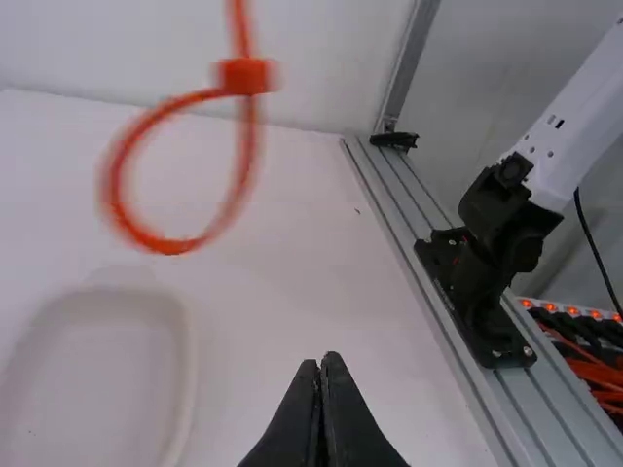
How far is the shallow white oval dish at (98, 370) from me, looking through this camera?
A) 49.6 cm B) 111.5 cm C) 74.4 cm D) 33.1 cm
D)
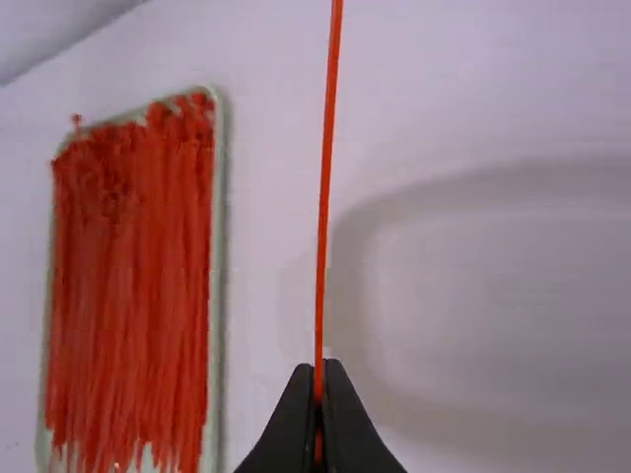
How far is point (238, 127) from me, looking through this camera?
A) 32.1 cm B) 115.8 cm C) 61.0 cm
A)
